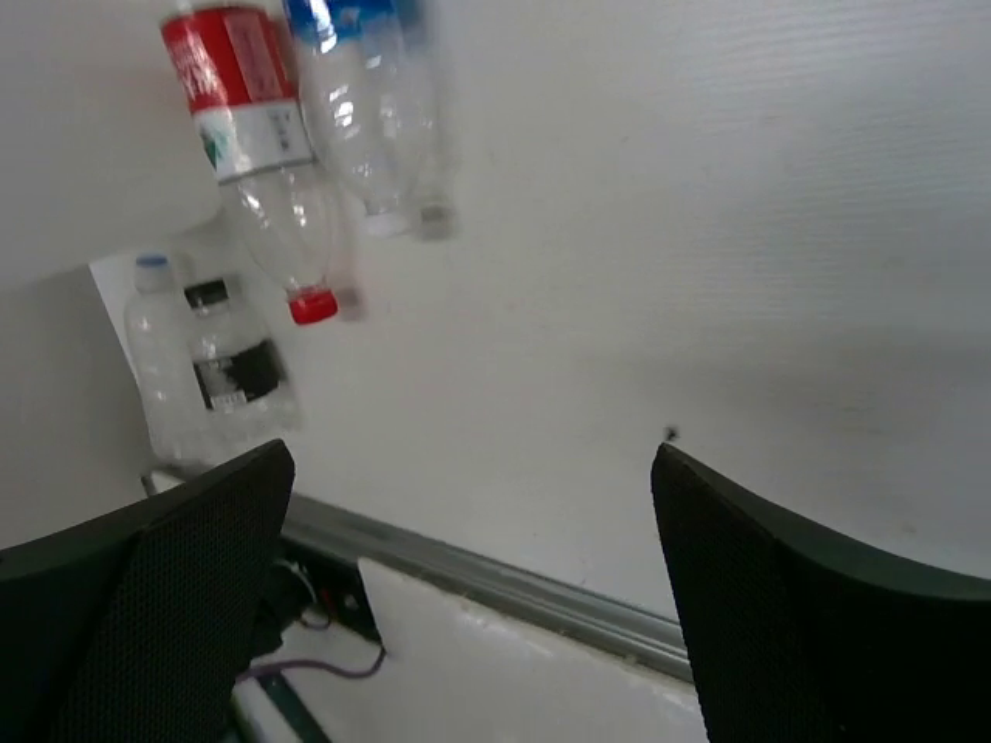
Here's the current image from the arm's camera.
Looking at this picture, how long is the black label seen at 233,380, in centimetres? Around 6.7 cm
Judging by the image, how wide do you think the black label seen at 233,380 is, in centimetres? Around 3.9 cm
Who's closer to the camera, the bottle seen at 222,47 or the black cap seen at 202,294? The bottle
